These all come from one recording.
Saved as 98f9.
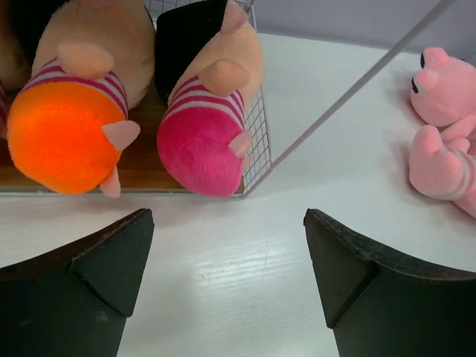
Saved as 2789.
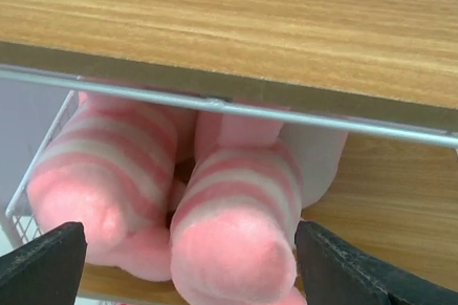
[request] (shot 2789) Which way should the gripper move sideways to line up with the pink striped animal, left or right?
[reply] left
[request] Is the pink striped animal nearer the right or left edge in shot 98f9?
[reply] right
